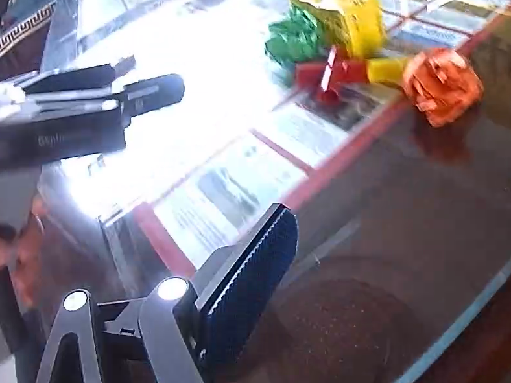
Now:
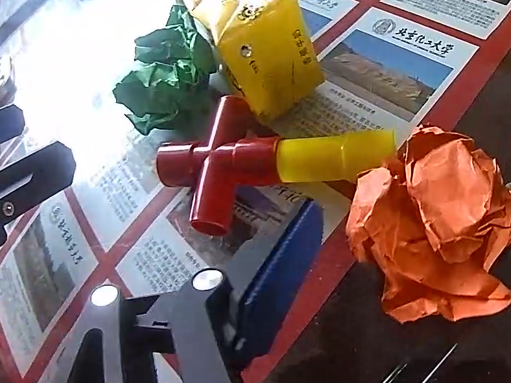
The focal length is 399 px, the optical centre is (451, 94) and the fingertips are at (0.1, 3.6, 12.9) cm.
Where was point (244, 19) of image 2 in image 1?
[356, 5]
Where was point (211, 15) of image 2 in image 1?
[330, 5]
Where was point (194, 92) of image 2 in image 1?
[313, 48]
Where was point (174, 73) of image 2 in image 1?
[303, 38]
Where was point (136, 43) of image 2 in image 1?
[271, 27]
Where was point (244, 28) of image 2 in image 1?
[355, 9]
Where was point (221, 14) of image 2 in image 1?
[339, 3]
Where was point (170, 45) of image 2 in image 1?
[297, 26]
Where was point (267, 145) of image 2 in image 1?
[362, 61]
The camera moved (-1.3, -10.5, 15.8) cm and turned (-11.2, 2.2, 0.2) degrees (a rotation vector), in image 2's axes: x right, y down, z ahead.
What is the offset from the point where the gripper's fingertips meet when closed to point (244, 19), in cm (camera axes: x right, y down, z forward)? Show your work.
In image 1: (356, 5)
Lens distortion: large, but it has little effect on this depth
With the camera's turn undone = (356, 5) rotated by (11.2, -2.2, -0.2) degrees = (332, -83)
Disparity in y = -83 − 19 = -102 px
Pixels from centre = -83 − 94 = -177 px
Depth = (focal length × move down − pixels from centre × move ahead) ÷ disparity = (399 × (-10.5) − (-177) × 15.8) ÷ (-102) = (-4189.5 − (-2796.6)) ÷ (-102) = -1392.9 ÷ (-102) = 13.7 cm
Right of the camera ≈ -8.0 cm
Down from the camera ≈ -2.9 cm
Offset = (right, down, depth) − fingertips = (-8.0, -2.9, 13.7) − (0.1, 3.6, 12.9) = (-8.1, -6.5, 0.8) cm
If I closed now, would that point be between the fingertips? no
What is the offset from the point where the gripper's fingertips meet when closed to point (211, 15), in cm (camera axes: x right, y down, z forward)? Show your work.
In image 1: (330, 5)
Lens distortion: large, but it has little effect on this depth
With the camera's turn undone = (330, 5) rotated by (11.2, -2.2, -0.2) degrees = (304, -83)
Disparity in y = -83 − 15 = -98 px
Pixels from centre = -83 − 94 = -177 px
Depth = (focal length × move down − pixels from centre × move ahead) ÷ disparity = (399 × (-10.5) − (-177) × 15.8) ÷ (-98) = (-4189.5 − (-2796.6)) ÷ (-98) = -1392.9 ÷ (-98) = 14.2 cm
Right of the camera ≈ -10.0 cm
Down from the camera ≈ -3.3 cm
Offset = (right, down, depth) − fingertips = (-10.0, -3.3, 14.2) − (0.1, 3.6, 12.9) = (-10.1, -6.9, 1.3) cm
If I closed now, would that point be between the fingertips? no
